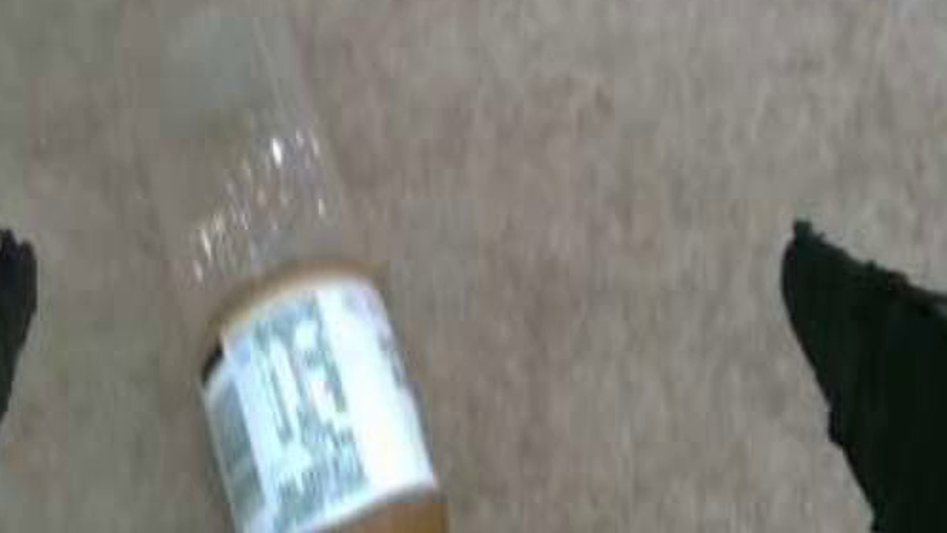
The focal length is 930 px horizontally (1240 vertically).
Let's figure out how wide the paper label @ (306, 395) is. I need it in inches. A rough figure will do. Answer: ~2 inches
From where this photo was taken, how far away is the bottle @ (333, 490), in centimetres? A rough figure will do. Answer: ~22 centimetres
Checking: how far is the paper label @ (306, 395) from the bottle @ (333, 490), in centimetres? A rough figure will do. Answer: ~2 centimetres
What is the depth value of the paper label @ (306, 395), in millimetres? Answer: ~230 millimetres
